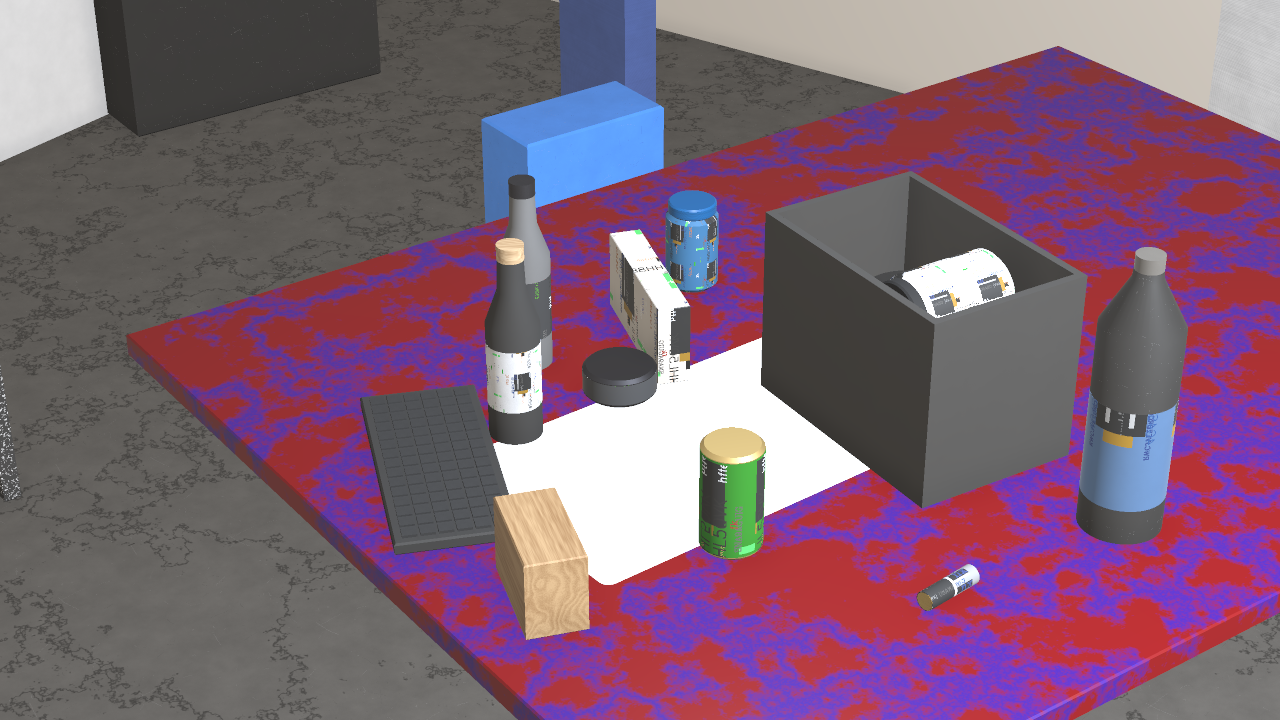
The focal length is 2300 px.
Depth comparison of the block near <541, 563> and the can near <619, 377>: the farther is the can.
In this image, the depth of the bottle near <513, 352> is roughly 2.46 m.
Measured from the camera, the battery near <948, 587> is 2.26 m away.
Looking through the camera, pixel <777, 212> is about 2.52 m away.
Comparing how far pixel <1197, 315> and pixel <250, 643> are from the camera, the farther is pixel <250, 643>.
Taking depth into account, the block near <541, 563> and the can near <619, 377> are 0.44 m apart.
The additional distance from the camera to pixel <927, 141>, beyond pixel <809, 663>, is 1.03 m.
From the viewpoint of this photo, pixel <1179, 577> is 2.30 m away.
